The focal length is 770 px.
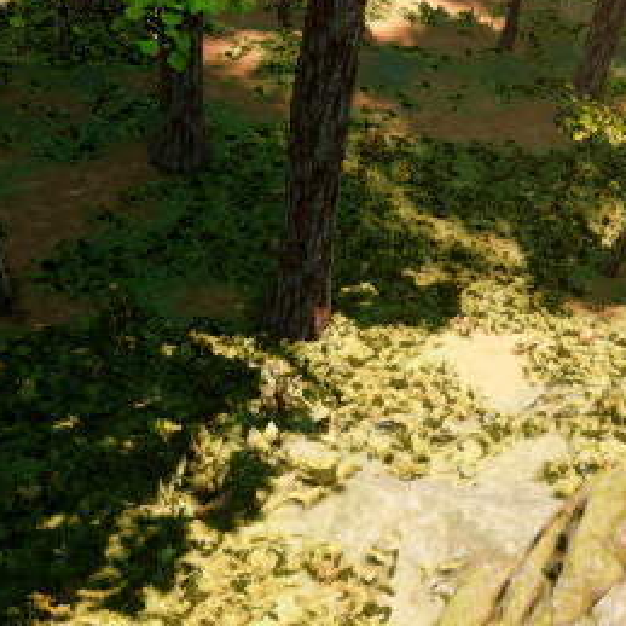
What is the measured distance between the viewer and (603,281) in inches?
681

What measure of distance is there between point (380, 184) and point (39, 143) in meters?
8.04

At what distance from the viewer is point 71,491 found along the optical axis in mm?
10213

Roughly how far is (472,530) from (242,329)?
305 inches

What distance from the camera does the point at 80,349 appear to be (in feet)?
45.7

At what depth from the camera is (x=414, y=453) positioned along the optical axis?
1055 cm

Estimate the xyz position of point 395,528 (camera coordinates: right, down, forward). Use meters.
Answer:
(0.96, 2.36, 8.55)

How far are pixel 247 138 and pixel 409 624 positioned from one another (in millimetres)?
15449

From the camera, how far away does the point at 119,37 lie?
993 inches

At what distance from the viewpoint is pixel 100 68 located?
73.4ft

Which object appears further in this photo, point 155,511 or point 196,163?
point 196,163

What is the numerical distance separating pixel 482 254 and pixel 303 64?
23.5ft

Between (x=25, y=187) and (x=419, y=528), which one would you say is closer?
(x=419, y=528)

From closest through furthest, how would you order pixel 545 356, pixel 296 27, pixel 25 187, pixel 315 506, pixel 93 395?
pixel 315 506
pixel 93 395
pixel 545 356
pixel 25 187
pixel 296 27

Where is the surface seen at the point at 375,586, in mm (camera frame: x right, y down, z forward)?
(718, 2837, 8171)

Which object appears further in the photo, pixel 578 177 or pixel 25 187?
pixel 578 177

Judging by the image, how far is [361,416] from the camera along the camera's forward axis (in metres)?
12.6

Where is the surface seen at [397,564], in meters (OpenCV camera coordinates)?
(0.95, 2.65, 8.24)

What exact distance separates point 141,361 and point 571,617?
8837 millimetres

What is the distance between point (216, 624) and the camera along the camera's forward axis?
8.01 meters

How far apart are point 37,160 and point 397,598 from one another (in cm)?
1505

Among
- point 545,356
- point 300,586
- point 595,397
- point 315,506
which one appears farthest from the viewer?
point 545,356

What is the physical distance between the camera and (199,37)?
58.3 ft
